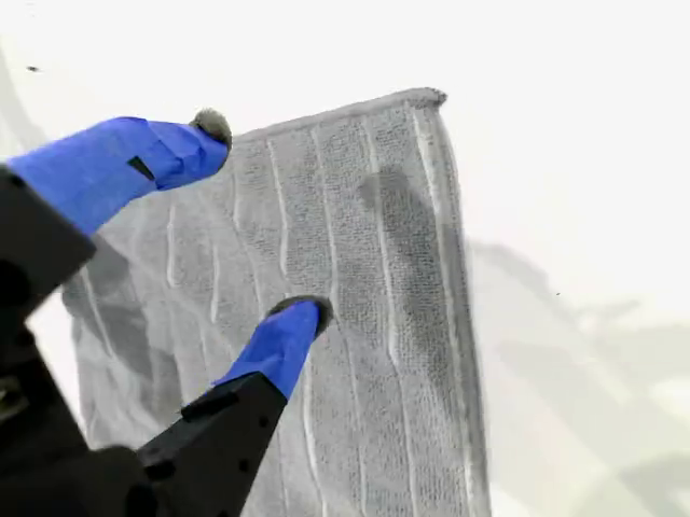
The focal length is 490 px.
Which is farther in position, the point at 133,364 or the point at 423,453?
the point at 133,364

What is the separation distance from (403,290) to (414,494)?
8.7cm

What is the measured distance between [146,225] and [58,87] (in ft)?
0.464

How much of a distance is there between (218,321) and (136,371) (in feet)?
0.343

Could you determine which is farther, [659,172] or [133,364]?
[133,364]

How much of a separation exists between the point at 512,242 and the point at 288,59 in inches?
5.06

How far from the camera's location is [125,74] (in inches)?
11.65

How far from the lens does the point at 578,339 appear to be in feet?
0.529

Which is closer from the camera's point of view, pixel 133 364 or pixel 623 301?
pixel 623 301

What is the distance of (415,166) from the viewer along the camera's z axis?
0.185 meters

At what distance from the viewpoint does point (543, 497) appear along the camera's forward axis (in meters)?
0.175

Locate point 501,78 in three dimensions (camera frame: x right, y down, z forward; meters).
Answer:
(0.052, -0.061, 0.165)

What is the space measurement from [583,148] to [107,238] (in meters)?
0.288

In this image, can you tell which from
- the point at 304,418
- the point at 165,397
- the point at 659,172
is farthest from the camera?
the point at 165,397

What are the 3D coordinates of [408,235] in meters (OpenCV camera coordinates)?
(0.023, -0.009, 0.190)

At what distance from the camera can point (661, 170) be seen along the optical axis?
0.465ft

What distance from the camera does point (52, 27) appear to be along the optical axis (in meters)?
0.342

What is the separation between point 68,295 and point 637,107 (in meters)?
0.381

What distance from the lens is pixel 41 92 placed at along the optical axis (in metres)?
0.366

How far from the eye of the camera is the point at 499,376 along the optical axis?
178 millimetres

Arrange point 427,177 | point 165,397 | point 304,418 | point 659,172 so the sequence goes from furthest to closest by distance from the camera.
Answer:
point 165,397
point 304,418
point 427,177
point 659,172

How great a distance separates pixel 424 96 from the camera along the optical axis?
0.595ft

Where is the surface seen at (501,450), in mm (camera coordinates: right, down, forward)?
(57, 72, 182)
